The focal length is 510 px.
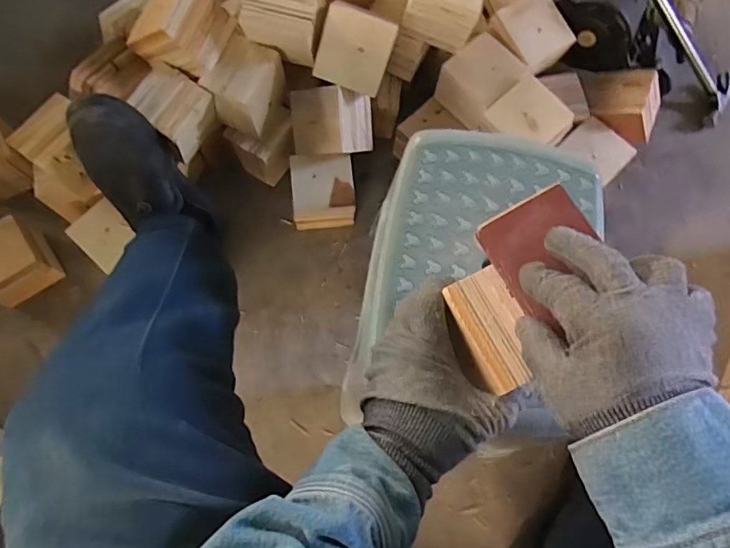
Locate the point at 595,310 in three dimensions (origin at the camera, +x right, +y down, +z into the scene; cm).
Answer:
(13.7, 2.2, 30.6)

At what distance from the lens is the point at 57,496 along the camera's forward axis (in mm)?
306

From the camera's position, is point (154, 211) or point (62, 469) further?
point (154, 211)

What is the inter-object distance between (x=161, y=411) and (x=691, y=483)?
1.046ft

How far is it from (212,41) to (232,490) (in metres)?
0.60

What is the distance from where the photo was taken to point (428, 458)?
367mm

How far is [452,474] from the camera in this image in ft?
2.45

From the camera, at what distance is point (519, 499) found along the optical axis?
0.72 metres

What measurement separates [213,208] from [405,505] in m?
0.61

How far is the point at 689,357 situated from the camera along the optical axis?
299 millimetres

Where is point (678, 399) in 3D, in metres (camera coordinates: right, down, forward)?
(0.174, 0.070, 0.285)

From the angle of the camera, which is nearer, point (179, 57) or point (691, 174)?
point (179, 57)

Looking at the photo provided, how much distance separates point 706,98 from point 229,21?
2.633 ft

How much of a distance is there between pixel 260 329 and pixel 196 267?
0.677 feet

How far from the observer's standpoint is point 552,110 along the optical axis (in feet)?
2.38

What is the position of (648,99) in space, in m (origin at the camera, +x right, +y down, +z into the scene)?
(0.440, -0.272, 0.798)

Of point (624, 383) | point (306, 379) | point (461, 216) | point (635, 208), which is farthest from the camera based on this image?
point (635, 208)

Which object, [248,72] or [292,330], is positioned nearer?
[248,72]

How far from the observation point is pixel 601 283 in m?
0.32

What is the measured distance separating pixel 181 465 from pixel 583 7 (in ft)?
2.64

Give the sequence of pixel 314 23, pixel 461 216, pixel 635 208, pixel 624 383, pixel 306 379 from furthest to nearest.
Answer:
pixel 635 208
pixel 306 379
pixel 314 23
pixel 461 216
pixel 624 383

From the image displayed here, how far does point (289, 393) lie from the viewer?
0.77m

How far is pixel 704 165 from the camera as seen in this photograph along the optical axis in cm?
87.5
